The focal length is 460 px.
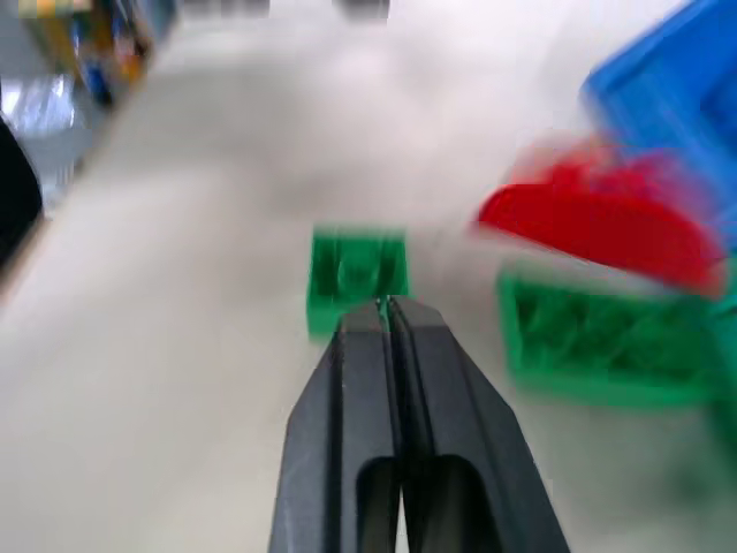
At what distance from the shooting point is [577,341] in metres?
0.129

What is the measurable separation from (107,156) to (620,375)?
0.227 meters

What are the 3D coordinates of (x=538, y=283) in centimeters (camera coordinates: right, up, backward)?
(5.6, -0.3, -14.3)

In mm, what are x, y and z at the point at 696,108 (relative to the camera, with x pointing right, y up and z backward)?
(148, 74, -199)

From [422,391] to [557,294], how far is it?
90mm

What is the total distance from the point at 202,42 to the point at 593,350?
286 millimetres

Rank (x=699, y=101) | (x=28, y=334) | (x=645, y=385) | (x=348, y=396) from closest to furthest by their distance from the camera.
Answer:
1. (x=348, y=396)
2. (x=645, y=385)
3. (x=28, y=334)
4. (x=699, y=101)

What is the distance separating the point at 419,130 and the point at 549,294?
12.0cm

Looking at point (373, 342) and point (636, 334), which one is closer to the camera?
point (373, 342)

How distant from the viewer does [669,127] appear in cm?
16.2

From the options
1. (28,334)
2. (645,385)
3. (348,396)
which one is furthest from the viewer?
(28,334)

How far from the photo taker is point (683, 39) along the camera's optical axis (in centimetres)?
18.2

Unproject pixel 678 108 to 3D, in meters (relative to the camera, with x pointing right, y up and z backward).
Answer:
(0.115, 0.060, -0.162)

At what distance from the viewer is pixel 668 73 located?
190 mm

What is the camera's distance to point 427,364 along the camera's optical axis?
0.230ft

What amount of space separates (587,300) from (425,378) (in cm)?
9.2

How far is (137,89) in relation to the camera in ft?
0.826

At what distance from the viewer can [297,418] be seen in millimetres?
67

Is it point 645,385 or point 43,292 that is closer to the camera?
point 645,385

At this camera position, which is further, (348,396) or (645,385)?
(645,385)

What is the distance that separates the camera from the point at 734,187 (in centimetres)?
13.8

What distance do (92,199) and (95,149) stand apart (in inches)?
1.50

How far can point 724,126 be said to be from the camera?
19.8 cm
